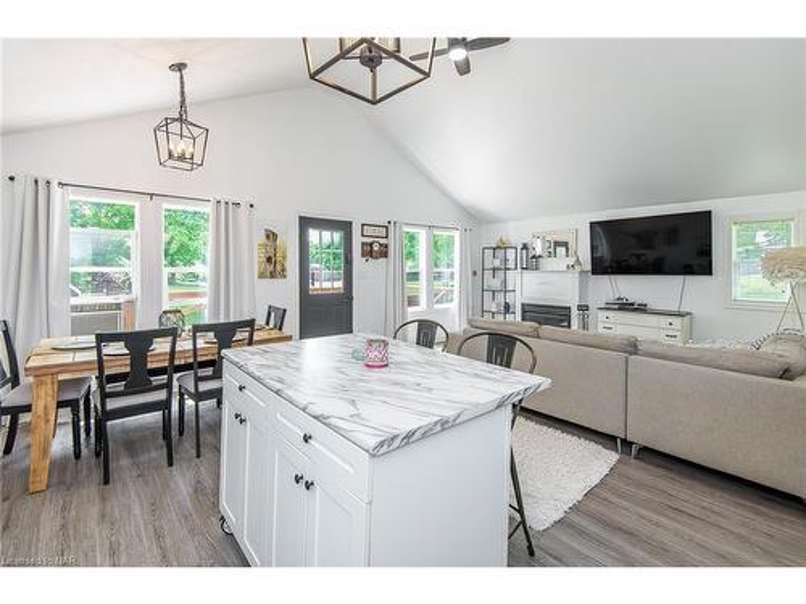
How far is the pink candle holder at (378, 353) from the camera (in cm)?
178.5
